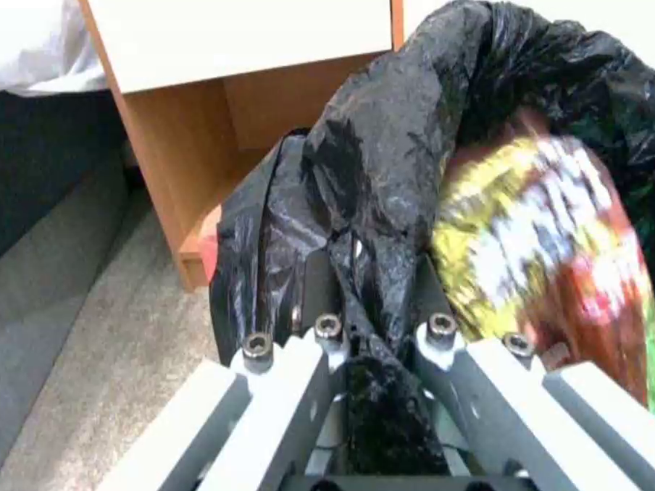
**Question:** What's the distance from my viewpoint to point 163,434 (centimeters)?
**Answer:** about 6.8 cm

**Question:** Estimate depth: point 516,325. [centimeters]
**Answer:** about 15.7 cm

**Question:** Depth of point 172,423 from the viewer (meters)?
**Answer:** about 0.070 m

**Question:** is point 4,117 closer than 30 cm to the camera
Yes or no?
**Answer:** no

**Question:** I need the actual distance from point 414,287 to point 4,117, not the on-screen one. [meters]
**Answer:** about 0.517 m

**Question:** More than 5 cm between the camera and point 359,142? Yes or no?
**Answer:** yes

